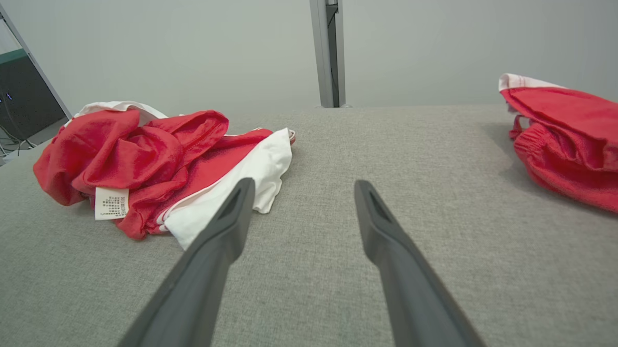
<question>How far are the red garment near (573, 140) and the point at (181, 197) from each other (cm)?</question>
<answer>about 32.2cm</answer>
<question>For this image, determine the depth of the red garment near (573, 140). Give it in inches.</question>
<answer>about 7.0in</answer>
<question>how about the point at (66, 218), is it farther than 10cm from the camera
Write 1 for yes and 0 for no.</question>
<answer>1</answer>
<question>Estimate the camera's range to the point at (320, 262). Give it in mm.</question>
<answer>about 179mm</answer>
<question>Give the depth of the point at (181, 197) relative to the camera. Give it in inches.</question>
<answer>about 9.3in</answer>
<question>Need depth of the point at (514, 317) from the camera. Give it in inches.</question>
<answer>about 5.4in</answer>
